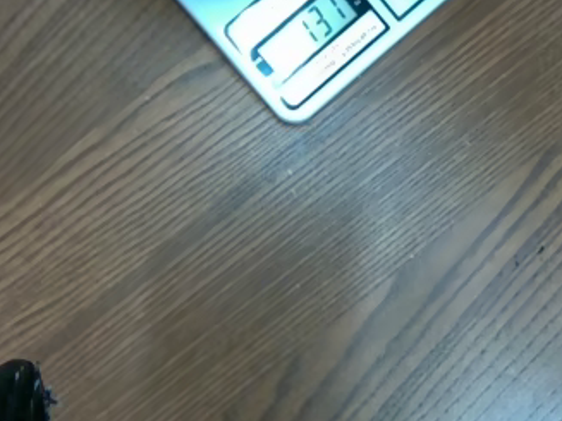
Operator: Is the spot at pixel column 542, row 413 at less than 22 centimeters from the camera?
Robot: No
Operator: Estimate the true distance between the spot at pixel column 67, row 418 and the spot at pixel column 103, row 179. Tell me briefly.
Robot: Somewhere around 13.1 centimeters.
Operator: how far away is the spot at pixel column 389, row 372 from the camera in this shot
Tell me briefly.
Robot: Approximately 30.2 centimeters.
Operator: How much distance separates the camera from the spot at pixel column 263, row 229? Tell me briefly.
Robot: 30.5 centimeters or so.
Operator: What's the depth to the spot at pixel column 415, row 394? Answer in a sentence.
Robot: It's about 30.1 centimeters away.
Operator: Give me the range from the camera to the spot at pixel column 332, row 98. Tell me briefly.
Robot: Depth: 29.3 centimeters.
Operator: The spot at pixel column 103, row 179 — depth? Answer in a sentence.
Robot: That's 31.0 centimeters.
